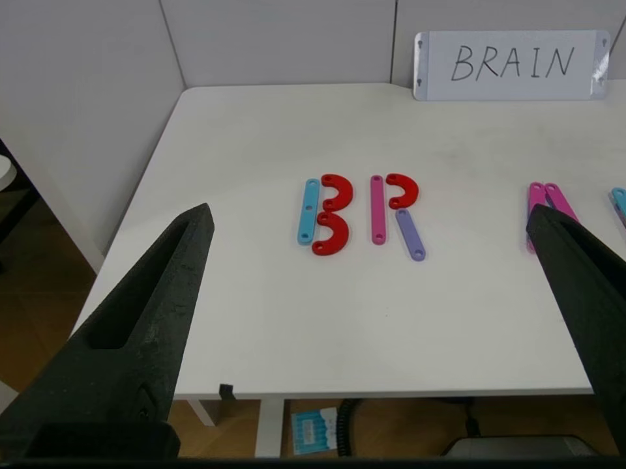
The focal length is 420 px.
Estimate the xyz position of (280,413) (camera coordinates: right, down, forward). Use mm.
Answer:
(-78, 437, 1035)

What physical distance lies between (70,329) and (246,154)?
96.6 cm

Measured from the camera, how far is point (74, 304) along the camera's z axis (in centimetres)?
135.2

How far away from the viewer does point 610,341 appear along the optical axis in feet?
0.274

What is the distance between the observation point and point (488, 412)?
0.989 m

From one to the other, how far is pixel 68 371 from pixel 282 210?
512mm

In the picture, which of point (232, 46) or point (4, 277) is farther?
point (4, 277)

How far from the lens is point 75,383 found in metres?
0.072

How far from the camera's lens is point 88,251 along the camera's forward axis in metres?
0.579

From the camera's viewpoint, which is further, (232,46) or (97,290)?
(232,46)

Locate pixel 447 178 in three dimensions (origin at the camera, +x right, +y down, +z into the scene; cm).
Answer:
(19.8, -8.3, 60.6)

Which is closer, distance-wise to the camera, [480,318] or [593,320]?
[593,320]

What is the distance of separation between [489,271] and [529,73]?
43.6 cm

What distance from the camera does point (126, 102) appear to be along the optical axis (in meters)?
0.629

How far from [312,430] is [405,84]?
0.803 meters

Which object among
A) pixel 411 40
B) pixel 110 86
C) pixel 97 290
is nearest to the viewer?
pixel 97 290

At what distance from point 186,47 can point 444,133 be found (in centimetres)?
48.0

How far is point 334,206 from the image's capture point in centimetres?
57.4

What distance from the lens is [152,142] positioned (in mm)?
706

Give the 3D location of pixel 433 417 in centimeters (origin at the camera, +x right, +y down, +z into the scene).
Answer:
(29.3, 44.3, 99.8)

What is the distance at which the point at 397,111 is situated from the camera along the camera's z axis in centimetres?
72.9

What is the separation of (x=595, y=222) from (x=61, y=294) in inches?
57.50

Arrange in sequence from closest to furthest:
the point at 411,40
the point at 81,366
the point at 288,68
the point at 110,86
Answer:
the point at 81,366, the point at 110,86, the point at 411,40, the point at 288,68
